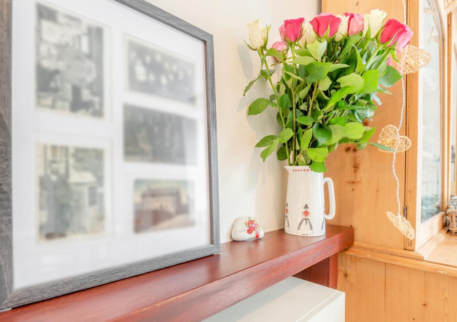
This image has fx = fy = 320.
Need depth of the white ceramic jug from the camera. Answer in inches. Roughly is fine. 31 inches
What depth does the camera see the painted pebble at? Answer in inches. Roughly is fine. 30 inches
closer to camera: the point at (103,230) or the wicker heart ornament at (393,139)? The point at (103,230)
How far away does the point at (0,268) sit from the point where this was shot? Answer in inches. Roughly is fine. 17 inches
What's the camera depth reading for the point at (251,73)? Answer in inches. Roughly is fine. 33 inches
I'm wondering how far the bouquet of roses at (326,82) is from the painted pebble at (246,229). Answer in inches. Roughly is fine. 15 inches
